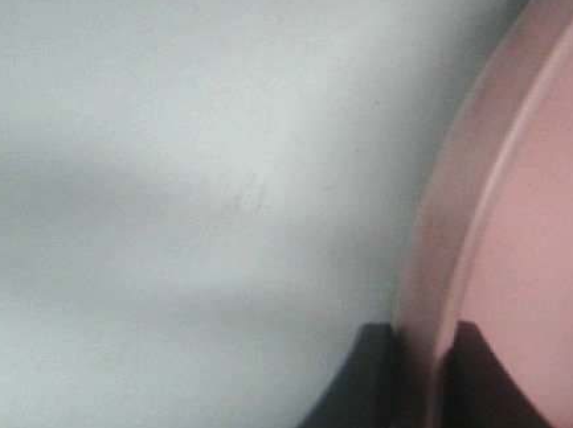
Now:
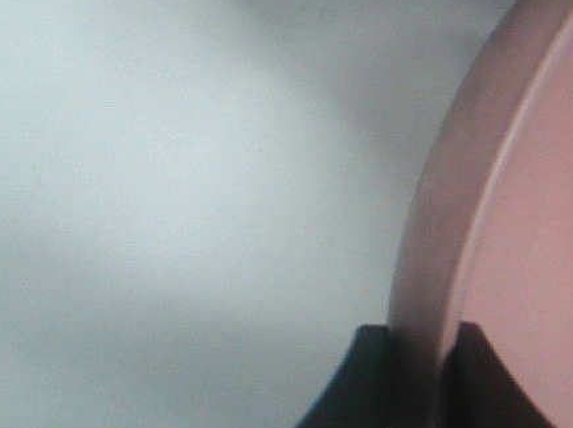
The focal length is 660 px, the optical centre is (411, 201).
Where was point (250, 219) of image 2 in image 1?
out of view
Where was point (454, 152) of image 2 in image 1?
moved
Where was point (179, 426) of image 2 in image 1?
out of view
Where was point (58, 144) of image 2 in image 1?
out of view
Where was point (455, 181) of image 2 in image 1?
moved
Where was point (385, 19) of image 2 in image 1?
out of view
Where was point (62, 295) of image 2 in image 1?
out of view
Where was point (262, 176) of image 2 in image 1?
out of view
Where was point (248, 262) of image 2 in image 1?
out of view
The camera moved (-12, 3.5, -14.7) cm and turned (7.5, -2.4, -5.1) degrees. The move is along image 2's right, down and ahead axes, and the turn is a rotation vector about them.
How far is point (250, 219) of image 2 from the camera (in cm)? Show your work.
Same point in image 1: out of view, so can't triangulate
Depth by eye ≈ 25.7 cm
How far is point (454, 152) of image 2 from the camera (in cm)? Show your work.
Same point in image 1: it moved, so can't triangulate
Depth by eye ≈ 11.4 cm
